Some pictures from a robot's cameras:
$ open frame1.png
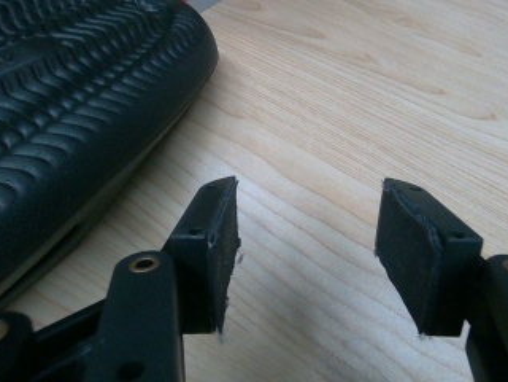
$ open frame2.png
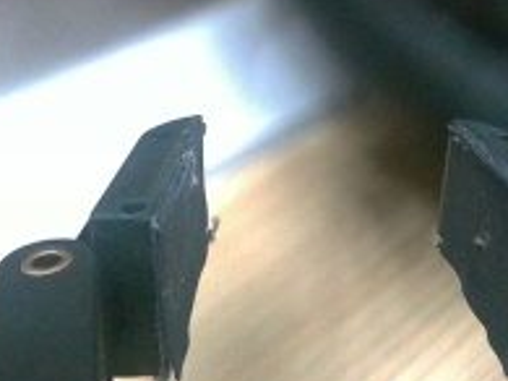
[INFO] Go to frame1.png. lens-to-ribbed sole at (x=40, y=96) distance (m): 0.111
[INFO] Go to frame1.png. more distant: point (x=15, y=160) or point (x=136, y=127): point (x=136, y=127)
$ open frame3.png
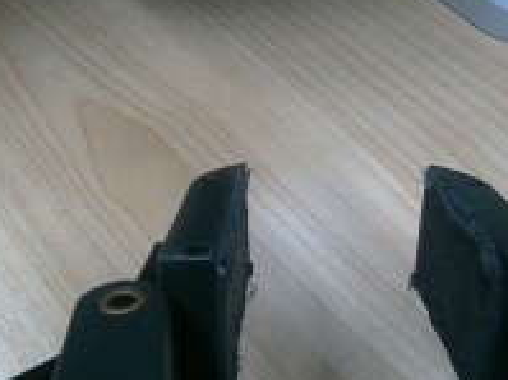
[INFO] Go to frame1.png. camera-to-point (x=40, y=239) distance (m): 0.100
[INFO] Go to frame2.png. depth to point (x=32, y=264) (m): 0.072
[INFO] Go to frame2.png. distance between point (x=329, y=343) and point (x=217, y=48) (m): 0.108
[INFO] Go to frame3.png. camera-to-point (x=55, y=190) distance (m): 0.151
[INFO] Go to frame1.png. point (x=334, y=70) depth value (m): 0.207
